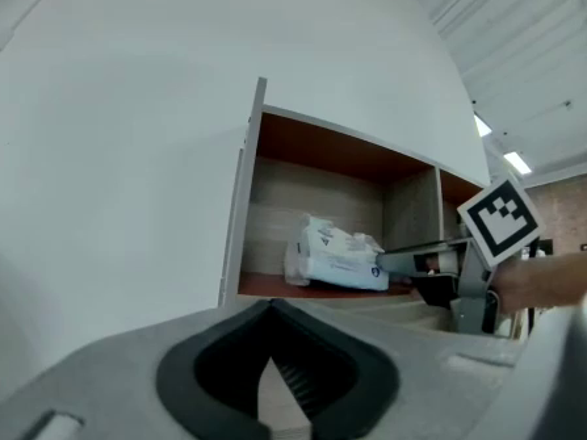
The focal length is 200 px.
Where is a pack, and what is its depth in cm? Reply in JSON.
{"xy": [335, 254], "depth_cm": 23.0}
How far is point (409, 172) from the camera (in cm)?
31.7
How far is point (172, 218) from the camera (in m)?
0.306
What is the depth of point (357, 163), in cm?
32.4
